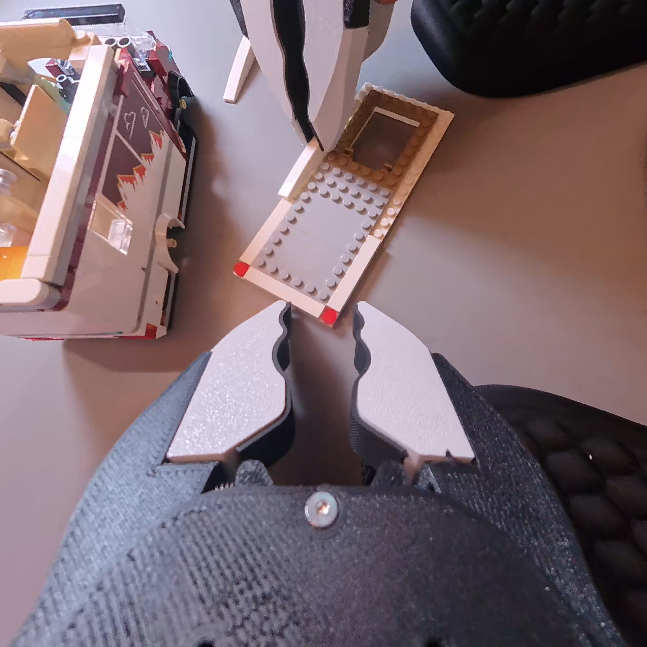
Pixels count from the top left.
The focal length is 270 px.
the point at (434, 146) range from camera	16.9 centimeters
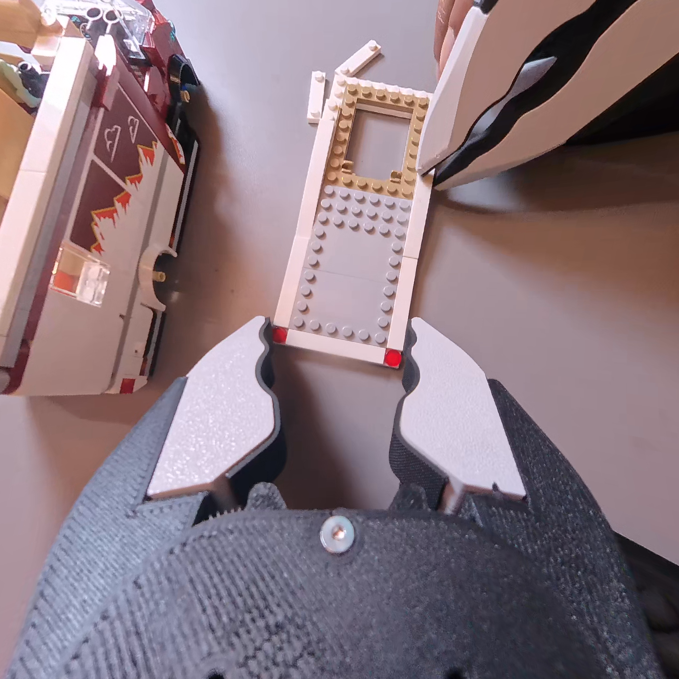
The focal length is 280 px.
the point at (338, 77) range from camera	16.4 centimeters
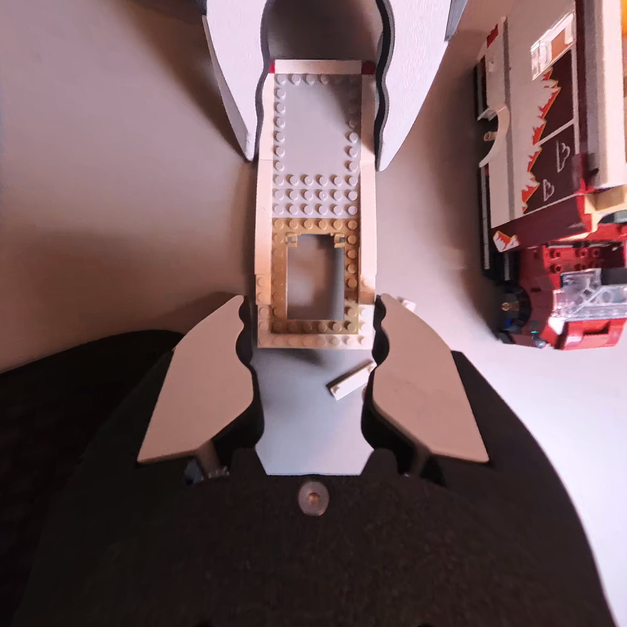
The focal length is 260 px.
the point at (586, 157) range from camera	11.0 centimeters
